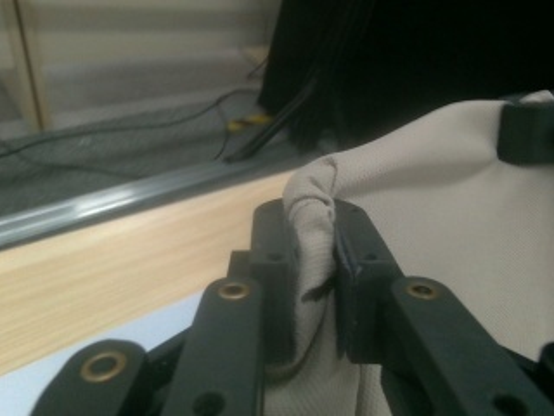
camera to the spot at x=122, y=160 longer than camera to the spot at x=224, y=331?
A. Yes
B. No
A

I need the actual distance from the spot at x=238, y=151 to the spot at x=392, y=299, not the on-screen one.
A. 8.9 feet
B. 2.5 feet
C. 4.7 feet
C

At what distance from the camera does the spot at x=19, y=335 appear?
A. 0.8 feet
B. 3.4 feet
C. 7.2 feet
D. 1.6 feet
A

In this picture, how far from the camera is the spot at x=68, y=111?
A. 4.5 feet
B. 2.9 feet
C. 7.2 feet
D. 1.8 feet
A

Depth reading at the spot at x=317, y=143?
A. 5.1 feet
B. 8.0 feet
A

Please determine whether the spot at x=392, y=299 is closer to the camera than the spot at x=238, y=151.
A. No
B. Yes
B

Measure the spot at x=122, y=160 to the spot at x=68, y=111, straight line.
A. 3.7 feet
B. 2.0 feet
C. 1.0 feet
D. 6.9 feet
C

